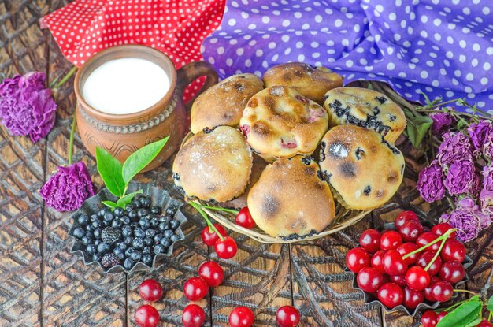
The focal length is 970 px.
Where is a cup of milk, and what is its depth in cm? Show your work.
Position in the image: (134, 100)
Edges: (77, 114), (216, 79)
Size in pixels = √((216 − 77)² + (114 − 79)²) = 143 px
True size ≈ 12.1 cm
Depth = focal length × true size ÷ size in pixels = 970 × 12.1 ÷ 143 = 82.1 cm
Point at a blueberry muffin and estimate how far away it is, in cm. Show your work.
Position in the image: (291, 198)
Edges: (248, 202), (331, 196)
Size in pixels = √((331 − 248)² + (202 − 196)²) = 83 px
True size ≈ 6.4 cm
Depth = focal length × true size ÷ size in pixels = 970 × 6.4 ÷ 83 = 74.8 cm
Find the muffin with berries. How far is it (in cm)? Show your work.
Position in the image: (283, 123)
Edges: (240, 120), (327, 126)
Size in pixels = √((327 − 240)² + (126 − 120)²) = 87 px
True size ≈ 6.7 cm
Depth = focal length × true size ÷ size in pixels = 970 × 6.7 ÷ 87 = 74.7 cm
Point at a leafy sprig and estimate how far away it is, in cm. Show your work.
Position in the image: (124, 171)
Edges: (101, 201), (168, 137)
Size in pixels = √((168 − 101)² + (201 − 137)²) = 93 px
True size ≈ 7.4 cm
Depth = focal length × true size ÷ size in pixels = 970 × 7.4 ÷ 93 = 77.2 cm
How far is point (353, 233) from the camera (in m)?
0.82
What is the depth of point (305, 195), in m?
0.74
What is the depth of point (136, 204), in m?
0.81
